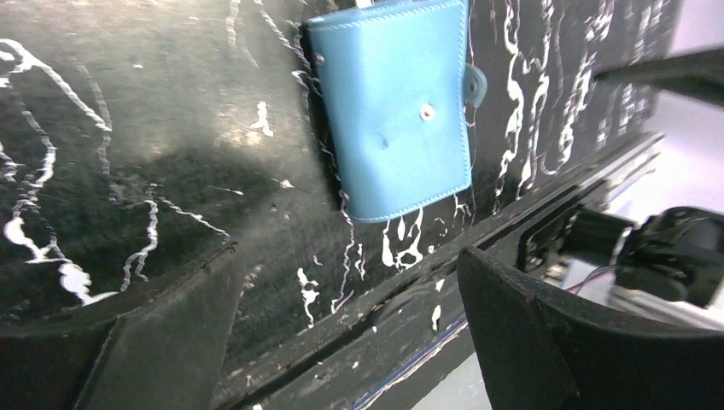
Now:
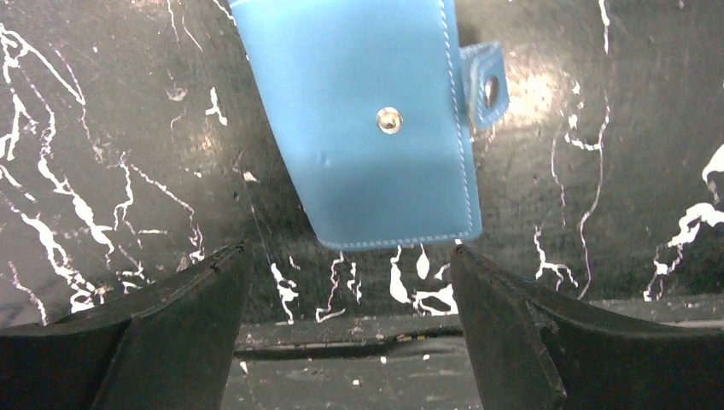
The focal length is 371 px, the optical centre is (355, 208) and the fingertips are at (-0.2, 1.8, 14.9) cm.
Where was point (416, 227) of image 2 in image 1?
[432, 189]
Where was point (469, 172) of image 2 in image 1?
[465, 142]
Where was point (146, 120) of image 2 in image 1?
[187, 142]
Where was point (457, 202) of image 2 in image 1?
[458, 165]
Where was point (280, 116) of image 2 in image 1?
[358, 115]
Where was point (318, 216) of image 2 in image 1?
[367, 196]
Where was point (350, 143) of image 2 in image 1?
[403, 130]
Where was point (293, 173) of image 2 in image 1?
[358, 162]
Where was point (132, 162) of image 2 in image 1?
[162, 194]
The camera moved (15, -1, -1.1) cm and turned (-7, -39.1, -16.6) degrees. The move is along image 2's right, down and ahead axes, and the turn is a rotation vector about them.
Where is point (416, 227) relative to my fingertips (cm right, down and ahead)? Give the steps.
Match in image 1: (432, 189)
Lens distortion: small
With the camera's turn undone = (432, 189) rotated by (7, 39.1, 16.6) degrees = (823, 206)
Parallax in x = 823 - 416 = 407 px
Pixels from centre = 823 - 355 = 468 px
Depth = (focal length * move right - pixels from centre * move ahead) / parallax = (371 * 15 - 468 * (-1.1)) / 407 = (5565 - (-514.8)) / 407 = 6079.8 / 407 = 14.9 cm
Right of the camera = (x - centre x) * depth / focal length = (416 - 355) * 14.9 / 371 = 2.4 cm
Down from the camera = (y - centre y) * depth / focal length = (227 - 208) * 14.9 / 371 = 0.8 cm
Offset = (right, down, depth) - fingertips = (2.4, 0.8, 14.9) - (-0.2, 1.8, 14.9) = (2.6, -1.0, 0.0) cm
Is that point where the fingertips would close? maybe
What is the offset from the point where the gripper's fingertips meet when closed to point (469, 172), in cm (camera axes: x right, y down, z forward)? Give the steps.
Match in image 1: (465, 142)
Lens distortion: small
With the camera's turn undone = (465, 142) rotated by (7, 39.1, 16.6) degrees = (953, 144)
Parallax in x = 953 - 469 = 484 px
Pixels from centre = 953 - 355 = 598 px
Depth = (focal length * move right - pixels from centre * move ahead) / parallax = (371 * 15 - 598 * (-1.1)) / 484 = (5565 - (-657.8)) / 484 = 6222.8 / 484 = 12.9 cm
Right of the camera = (x - centre x) * depth / focal length = (469 - 355) * 12.9 / 371 = 4.0 cm
Down from the camera = (y - centre y) * depth / focal length = (172 - 208) * 12.9 / 371 = -1.3 cm
Offset = (right, down, depth) - fingertips = (4.0, -1.3, 12.9) - (-0.2, 1.8, 14.9) = (4.2, -3.1, -2.0) cm
Is that point where the fingertips would close? no
